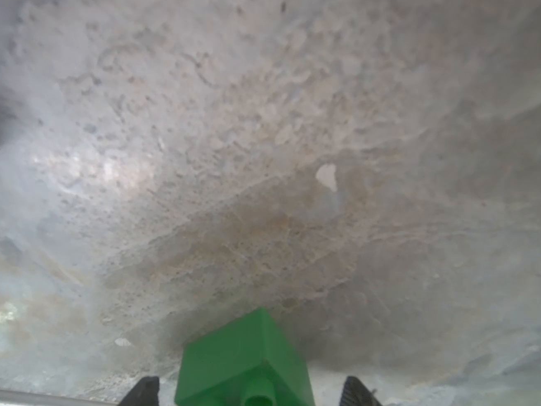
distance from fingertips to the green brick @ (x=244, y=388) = 0.020 meters.
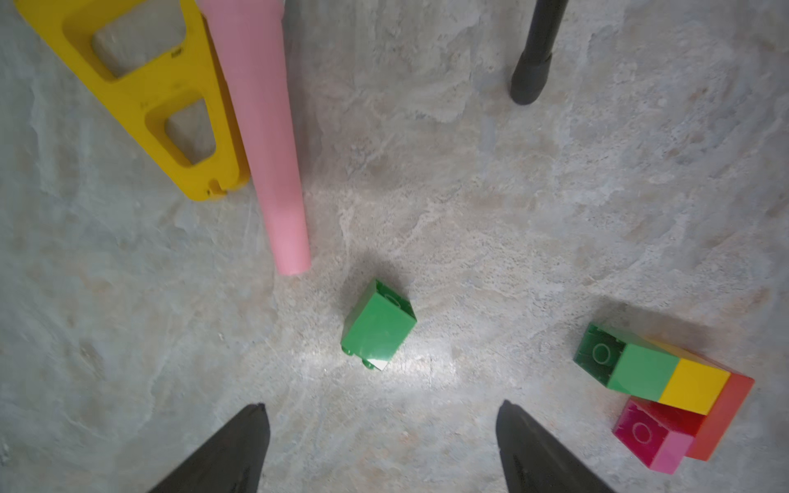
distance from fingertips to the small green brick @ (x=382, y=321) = 0.071 meters.
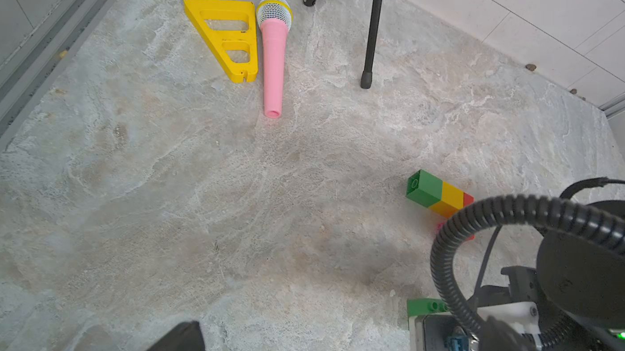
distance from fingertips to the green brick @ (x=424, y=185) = 0.330 meters.
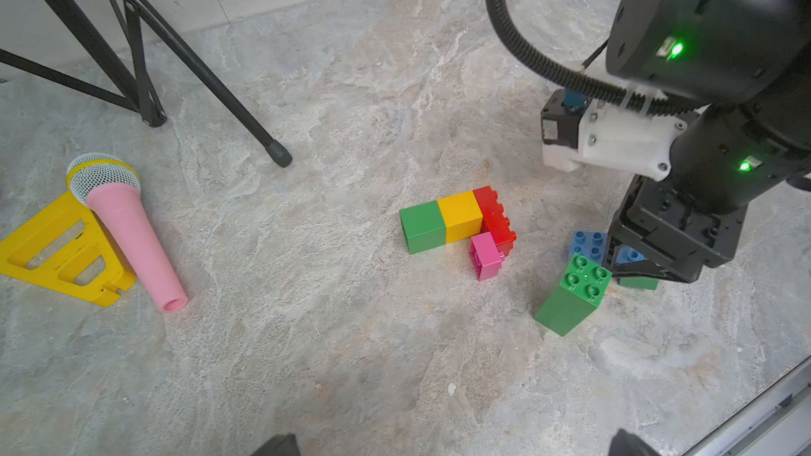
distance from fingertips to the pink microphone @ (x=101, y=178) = 0.411 meters.
